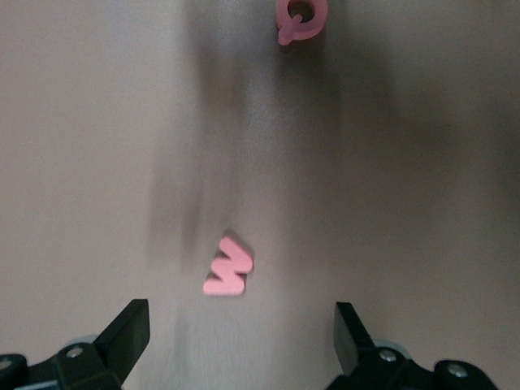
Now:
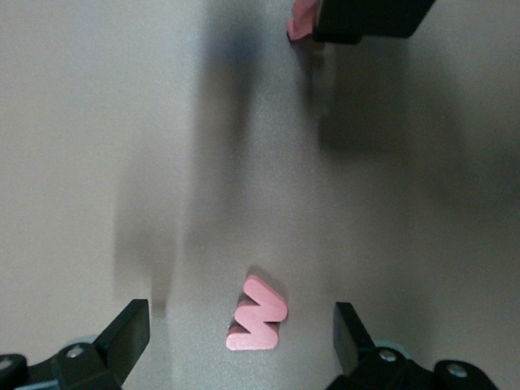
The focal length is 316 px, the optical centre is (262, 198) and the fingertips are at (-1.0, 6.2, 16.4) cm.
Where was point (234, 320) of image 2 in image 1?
[210, 270]
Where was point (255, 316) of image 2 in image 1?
[227, 268]
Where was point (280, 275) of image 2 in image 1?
[249, 237]
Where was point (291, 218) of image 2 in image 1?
[259, 193]
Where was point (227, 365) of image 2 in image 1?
[203, 307]
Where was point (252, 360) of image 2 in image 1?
[223, 303]
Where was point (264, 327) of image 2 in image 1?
[234, 276]
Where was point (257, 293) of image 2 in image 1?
[230, 250]
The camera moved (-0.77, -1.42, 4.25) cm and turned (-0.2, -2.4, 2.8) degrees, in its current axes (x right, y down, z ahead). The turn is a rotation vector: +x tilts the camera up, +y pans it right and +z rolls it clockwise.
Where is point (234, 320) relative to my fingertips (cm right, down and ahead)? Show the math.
Same point in image 1: (210, 270)
Lens distortion: small
With the camera's turn undone = (210, 270) rotated by (0.2, 2.4, -2.8) degrees = (227, 271)
Parallax in y = 271 - 320 = -49 px
Pixels from centre = 271 - 198 = 73 px
Depth = (focal length × move down - pixels from centre × move ahead) / parallax = (316 × (-1.42) - 73 × 4.25) / (-49) = (-448.72 - 310.25) / (-49) = -758.97 / (-49) = 15.5 cm
Right of the camera = (x - centre x) × depth / focal length = (234 - 262) × 15.5 / 316 = -1.4 cm
Down from the camera = (y - centre y) × depth / focal length = (320 - 198) × 15.5 / 316 = 6.0 cm
Offset = (right, down, depth) - fingertips = (-1.4, 6.0, 15.5) - (-1.0, 6.2, 16.4) = (-0.4, -0.2, -0.9) cm
Would closing now pinch that exact spot? yes
